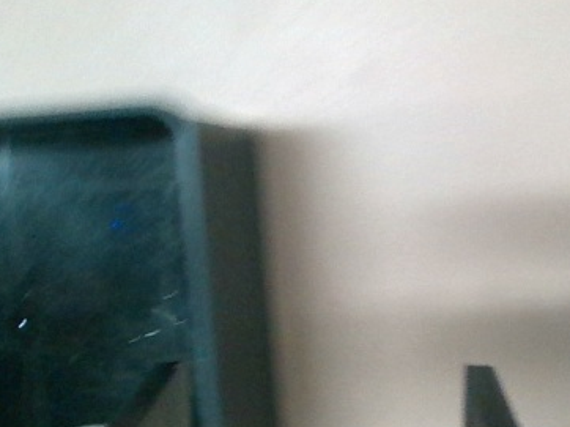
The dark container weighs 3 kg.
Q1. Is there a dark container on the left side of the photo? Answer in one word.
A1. Yes

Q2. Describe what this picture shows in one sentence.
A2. A blurry close-up shows part of a dark, open box or tray on a pale surface, with the tips of a gripper at the bottom edge.

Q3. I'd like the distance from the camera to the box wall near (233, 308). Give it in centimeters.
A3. ~27.5 cm

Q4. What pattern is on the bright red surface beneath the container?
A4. The surface is not bright red; it is a plain pale, off-white to beige colour.

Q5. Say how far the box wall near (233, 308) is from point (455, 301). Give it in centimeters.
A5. ~11.2 cm

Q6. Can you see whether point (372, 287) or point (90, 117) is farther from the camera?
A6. Point (372, 287)

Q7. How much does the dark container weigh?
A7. The dark container weighs 3 kg.

